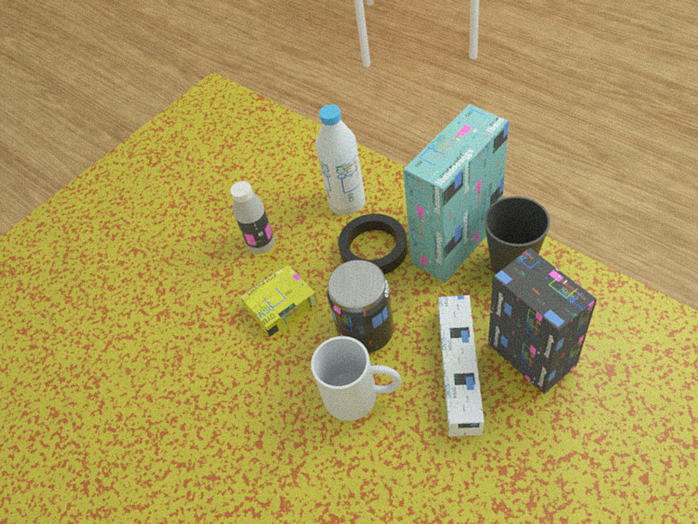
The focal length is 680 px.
Compute the depth of the point at (314,155) in camera coordinates.
1: 1199 mm
2: 818 mm
1

Give the depth of the bottle seen at (339,163) relative to the camera.
1: 1012 mm
2: 540 mm
1

Which of the point at (544,141) or the box seen at (454,190) is the shorter distance from the camera?
1: the point at (544,141)
2: the box seen at (454,190)
2

What depth would a depth sensor at the camera report for the mug seen at (345,370)?
1: 927 mm
2: 1764 mm
3: 487 mm
1

Which is closest to the camera between the point at (251,222) and the point at (353,121)?
1: the point at (353,121)
2: the point at (251,222)
2

Which is closest to the camera between the point at (595,458) and the point at (112,209)?
1: the point at (112,209)
2: the point at (595,458)
2

